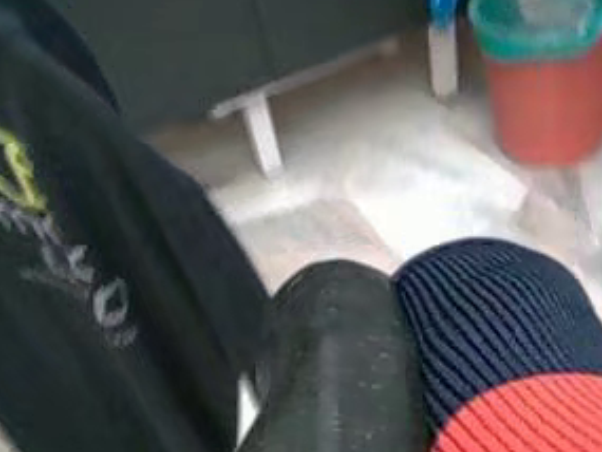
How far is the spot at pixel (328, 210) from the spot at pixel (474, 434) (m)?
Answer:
1.35
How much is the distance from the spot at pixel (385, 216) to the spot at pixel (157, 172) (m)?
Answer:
0.92
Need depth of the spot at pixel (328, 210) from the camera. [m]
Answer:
1.41
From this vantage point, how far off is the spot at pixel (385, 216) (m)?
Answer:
1.38
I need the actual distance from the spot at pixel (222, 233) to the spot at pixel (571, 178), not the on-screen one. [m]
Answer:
0.99
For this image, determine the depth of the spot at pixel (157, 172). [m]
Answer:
0.49
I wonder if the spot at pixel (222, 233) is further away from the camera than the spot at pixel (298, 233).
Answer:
no
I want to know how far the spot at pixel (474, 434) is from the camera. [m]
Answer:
0.06
